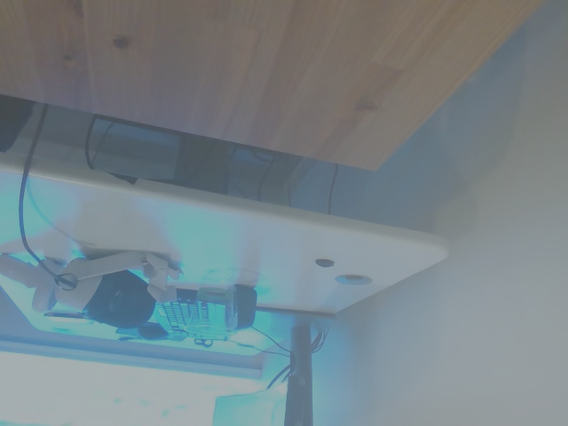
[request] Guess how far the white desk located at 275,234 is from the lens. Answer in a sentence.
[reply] I'd estimate 0.837 m.
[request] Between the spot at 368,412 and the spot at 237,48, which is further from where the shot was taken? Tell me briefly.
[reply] The spot at 368,412, by depth.
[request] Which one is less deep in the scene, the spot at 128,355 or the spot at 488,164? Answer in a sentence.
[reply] That would be the spot at 488,164.
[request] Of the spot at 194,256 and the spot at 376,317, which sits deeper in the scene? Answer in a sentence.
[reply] The spot at 376,317 is further away.
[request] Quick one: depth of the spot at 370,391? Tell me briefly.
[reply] Roughly 1.241 m from the viewpoint.
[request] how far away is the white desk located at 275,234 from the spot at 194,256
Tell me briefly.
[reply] approx 0.197 m
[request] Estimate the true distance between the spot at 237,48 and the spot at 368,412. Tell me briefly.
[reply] Close to 1.005 m.
